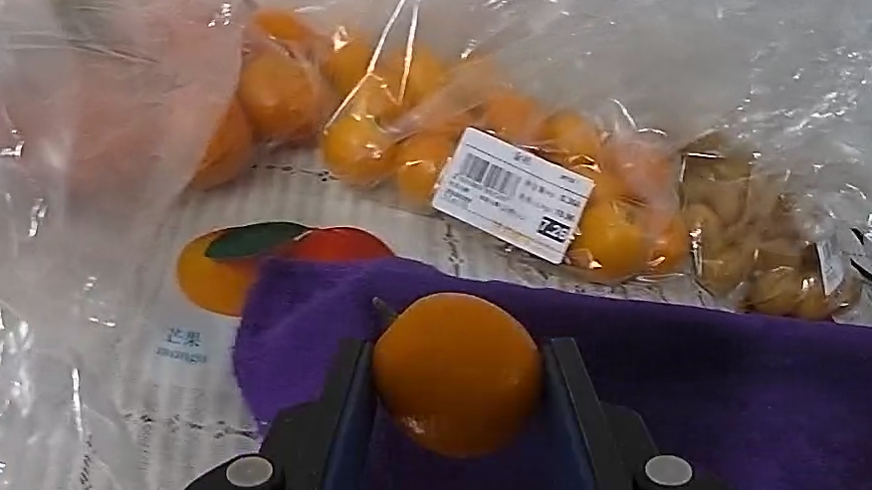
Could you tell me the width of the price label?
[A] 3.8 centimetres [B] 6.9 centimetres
[A]
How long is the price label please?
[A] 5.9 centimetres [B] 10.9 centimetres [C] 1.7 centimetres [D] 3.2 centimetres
[A]
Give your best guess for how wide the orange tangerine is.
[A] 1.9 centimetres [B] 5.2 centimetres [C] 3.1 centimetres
[C]
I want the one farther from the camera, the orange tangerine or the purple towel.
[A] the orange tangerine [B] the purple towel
[B]
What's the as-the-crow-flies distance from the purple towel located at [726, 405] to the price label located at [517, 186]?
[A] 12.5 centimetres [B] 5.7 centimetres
[A]
